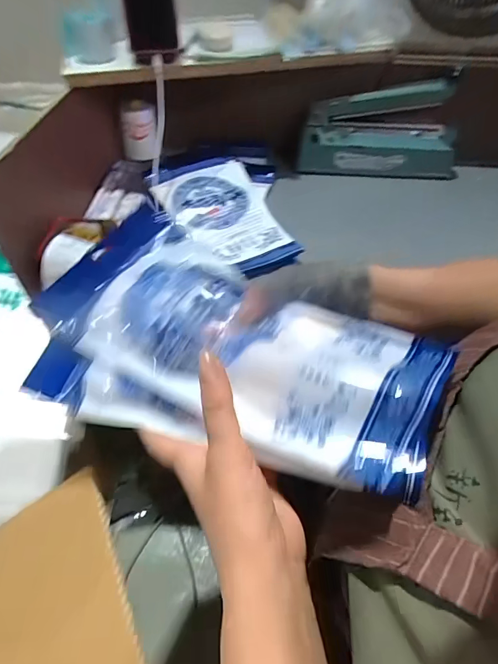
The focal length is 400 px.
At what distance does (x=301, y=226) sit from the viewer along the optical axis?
2.852ft

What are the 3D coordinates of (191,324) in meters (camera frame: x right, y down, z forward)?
(-0.043, -0.006, 0.299)

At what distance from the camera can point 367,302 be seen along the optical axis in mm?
342

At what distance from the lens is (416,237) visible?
91.1 centimetres

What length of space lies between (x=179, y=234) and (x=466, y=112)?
0.686m

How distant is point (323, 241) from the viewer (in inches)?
35.52

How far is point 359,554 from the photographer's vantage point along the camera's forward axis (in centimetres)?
23.5

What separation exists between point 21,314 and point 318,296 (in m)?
0.630

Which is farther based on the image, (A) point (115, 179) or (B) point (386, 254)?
(B) point (386, 254)

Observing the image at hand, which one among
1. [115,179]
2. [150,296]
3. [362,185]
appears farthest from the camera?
[362,185]

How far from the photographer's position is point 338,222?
880mm

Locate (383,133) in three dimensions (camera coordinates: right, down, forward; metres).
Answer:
(0.259, -0.384, 0.773)

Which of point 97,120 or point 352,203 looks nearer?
point 97,120

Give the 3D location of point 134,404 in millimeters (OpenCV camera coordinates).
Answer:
(-89, 57, 312)

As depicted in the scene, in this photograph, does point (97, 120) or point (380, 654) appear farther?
point (97, 120)

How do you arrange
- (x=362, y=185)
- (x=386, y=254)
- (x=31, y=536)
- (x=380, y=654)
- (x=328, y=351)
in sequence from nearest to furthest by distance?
(x=380, y=654) < (x=328, y=351) < (x=31, y=536) < (x=362, y=185) < (x=386, y=254)

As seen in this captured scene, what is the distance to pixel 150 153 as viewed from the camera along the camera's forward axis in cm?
78.3

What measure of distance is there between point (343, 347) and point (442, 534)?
13.0 cm

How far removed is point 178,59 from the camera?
0.664 m

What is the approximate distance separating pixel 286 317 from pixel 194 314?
0.232ft

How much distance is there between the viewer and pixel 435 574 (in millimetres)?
183

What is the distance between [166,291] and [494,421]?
0.243 metres

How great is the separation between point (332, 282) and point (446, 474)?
0.529 feet
